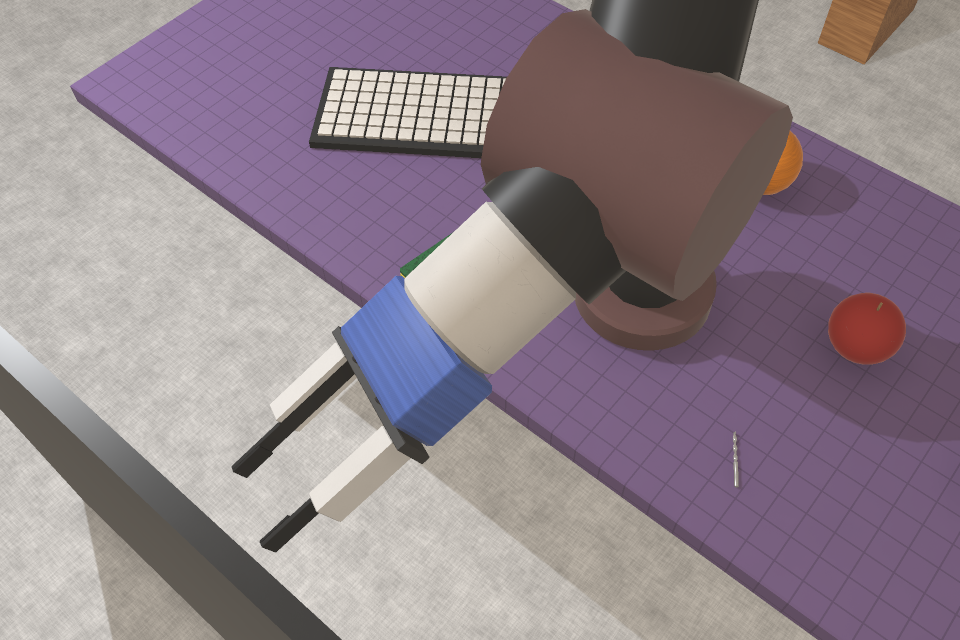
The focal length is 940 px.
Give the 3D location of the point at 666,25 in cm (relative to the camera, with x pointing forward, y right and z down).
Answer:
(45.3, 9.0, -14.2)

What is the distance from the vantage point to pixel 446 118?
1110 mm

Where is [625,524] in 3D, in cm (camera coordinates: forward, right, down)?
(163.8, 25.4, 35.7)

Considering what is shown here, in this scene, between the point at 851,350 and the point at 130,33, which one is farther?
the point at 130,33

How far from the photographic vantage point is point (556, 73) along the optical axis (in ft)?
1.486

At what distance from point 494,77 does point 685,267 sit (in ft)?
2.477

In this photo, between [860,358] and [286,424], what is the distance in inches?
23.60

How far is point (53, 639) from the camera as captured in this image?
1.541 meters

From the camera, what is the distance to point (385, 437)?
1.576 ft

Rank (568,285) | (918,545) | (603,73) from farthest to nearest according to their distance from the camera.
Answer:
(918,545) → (568,285) → (603,73)

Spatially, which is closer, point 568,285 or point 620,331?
point 568,285

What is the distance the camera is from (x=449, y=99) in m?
1.127

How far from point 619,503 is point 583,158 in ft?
4.243

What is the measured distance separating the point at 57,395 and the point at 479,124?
59.8 centimetres

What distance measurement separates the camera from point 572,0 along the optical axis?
244.3cm

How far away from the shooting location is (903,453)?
876mm

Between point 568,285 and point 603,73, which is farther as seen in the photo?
point 568,285

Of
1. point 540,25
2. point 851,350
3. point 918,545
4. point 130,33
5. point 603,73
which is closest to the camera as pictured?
point 603,73

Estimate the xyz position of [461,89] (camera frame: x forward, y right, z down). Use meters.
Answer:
(1.136, -0.022, -0.279)

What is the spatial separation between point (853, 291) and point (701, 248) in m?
0.593

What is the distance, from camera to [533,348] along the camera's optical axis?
3.107 ft

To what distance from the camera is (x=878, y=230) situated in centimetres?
102.6

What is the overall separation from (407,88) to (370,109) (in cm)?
5.6
